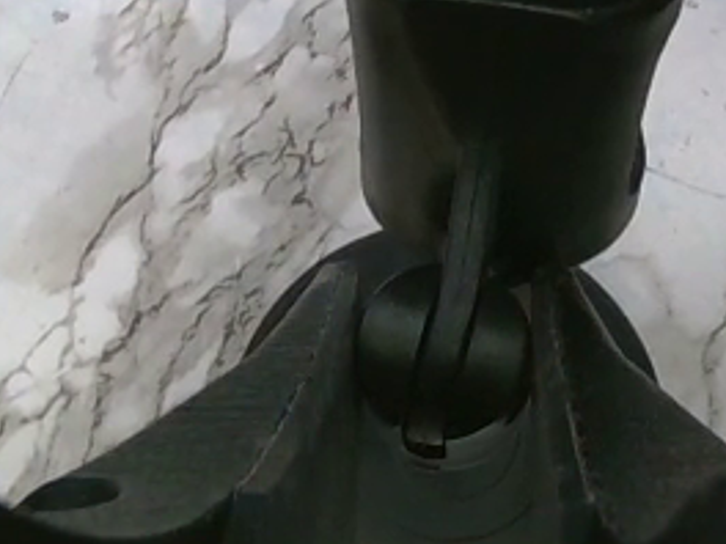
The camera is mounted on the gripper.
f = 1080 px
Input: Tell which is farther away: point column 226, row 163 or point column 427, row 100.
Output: Probably point column 226, row 163.
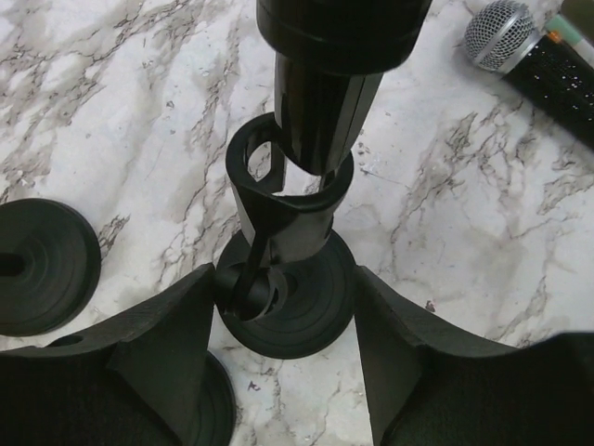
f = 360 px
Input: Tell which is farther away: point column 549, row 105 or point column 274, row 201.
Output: Probably point column 549, row 105.
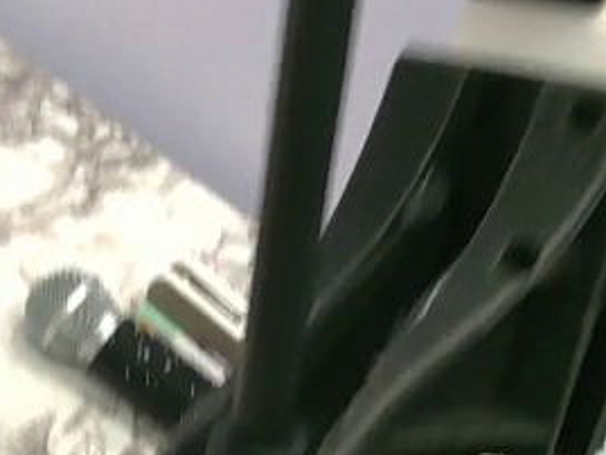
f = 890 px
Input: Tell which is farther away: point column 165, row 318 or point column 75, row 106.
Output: Probably point column 75, row 106.
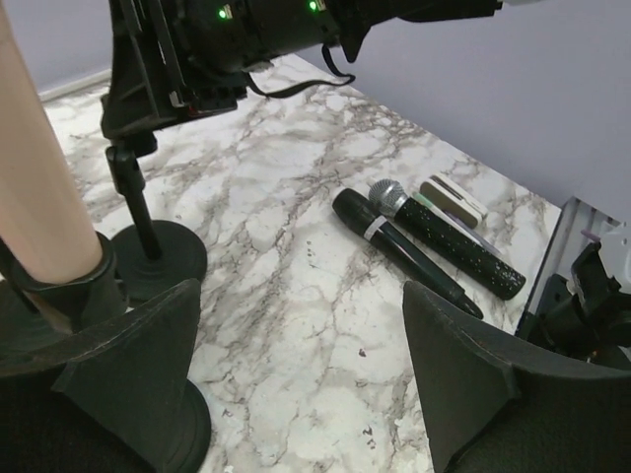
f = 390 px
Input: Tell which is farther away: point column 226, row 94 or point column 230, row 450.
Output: Probably point column 230, row 450.
